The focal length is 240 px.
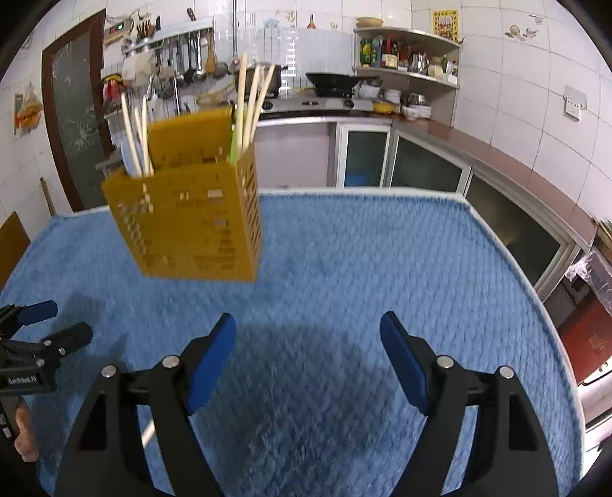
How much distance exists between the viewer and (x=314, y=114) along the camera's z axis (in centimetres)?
98.4

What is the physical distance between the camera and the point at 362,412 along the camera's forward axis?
0.475 feet

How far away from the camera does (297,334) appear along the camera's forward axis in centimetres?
19.8

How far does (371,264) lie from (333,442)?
193 millimetres

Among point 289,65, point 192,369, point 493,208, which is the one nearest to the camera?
point 192,369

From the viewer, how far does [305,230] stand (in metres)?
0.311

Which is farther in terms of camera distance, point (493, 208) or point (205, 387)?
point (493, 208)

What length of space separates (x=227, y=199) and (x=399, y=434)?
0.231 metres

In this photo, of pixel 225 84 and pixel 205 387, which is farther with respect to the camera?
pixel 225 84

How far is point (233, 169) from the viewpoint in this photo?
16.4cm

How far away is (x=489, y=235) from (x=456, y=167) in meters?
0.629

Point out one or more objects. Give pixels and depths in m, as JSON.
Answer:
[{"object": "towel", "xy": [382, 249], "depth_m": 0.286}, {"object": "wok", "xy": [332, 82], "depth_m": 1.021}]

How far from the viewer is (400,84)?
1.400 meters

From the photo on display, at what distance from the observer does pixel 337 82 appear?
1.022 m

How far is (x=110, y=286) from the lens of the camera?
8.84 inches

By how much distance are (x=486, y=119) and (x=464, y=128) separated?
20.4 cm

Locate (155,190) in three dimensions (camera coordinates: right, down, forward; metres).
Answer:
(-0.131, -0.053, 0.169)

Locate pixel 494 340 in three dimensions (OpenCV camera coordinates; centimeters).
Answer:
(20.2, 9.5, 17.8)
